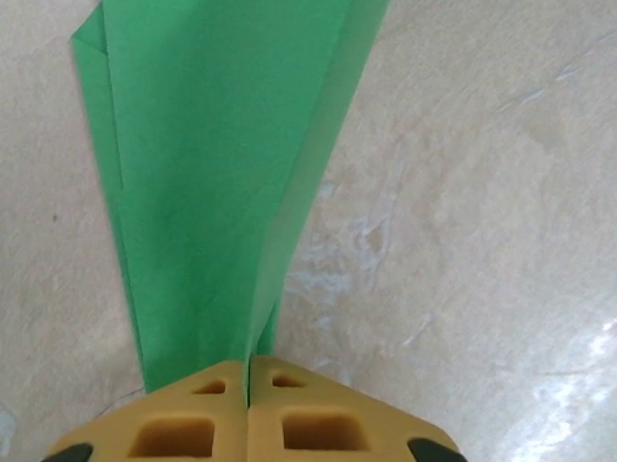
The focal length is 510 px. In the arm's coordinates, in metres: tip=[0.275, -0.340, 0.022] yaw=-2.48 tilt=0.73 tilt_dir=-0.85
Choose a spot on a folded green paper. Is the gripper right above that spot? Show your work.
Folded green paper: at (233, 83)
Where the gripper would land: (247, 378)
Gap right in the image ≈ -0.003 m
Gap up in the image ≈ 0.062 m
Image right, in the arm's axes = (cos(yaw), sin(yaw)) = (cos(-2.48), sin(-2.48)) = (-0.789, -0.614)
Image up, in the arm's axes = (-sin(yaw), cos(yaw)) = (0.614, -0.789)
Move = gap right * image right + gap up * image up = -0.003 * (-0.789, -0.614) + 0.062 * (0.614, -0.789) = (0.040, -0.047) m
Target = tip + move = (0.275, -0.340) + (0.040, -0.047) = (0.315, -0.387) m
Length of the move = sqrt(0.040^2 + (-0.047)^2) = 0.062 m
Lined up (within 0.02 m)? 0.062 >= 0.02, so no
